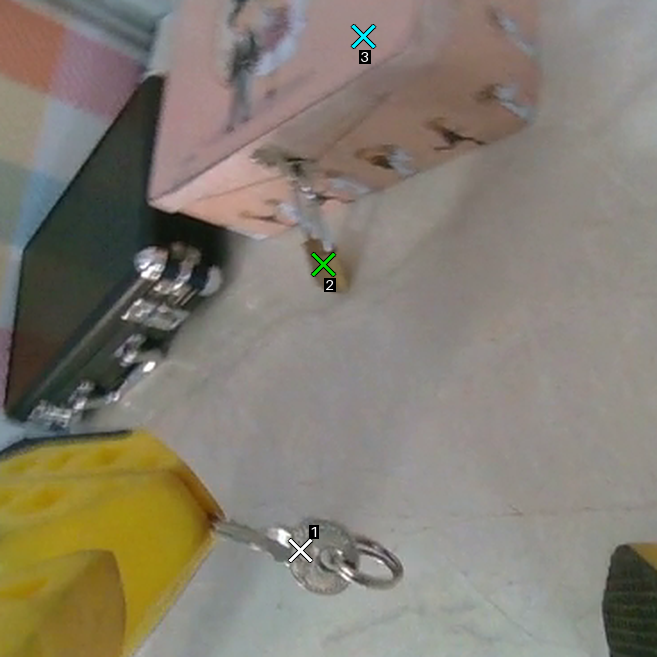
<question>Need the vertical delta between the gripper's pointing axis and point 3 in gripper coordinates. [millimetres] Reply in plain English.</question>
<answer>About 48 mm up.</answer>
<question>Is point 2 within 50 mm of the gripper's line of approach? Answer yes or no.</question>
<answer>no</answer>
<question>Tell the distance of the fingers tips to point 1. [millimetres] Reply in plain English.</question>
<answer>It measures 44 mm.</answer>
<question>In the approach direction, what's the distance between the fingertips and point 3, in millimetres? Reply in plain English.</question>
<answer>Still 277 mm.</answer>
